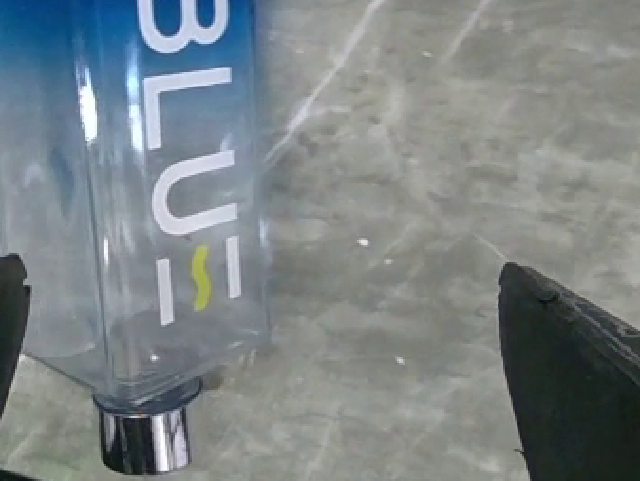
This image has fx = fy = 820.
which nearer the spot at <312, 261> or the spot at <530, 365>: The spot at <530, 365>.
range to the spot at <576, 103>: 28 centimetres.
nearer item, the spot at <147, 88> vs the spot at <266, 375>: The spot at <147, 88>.
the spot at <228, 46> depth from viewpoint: 22 centimetres.
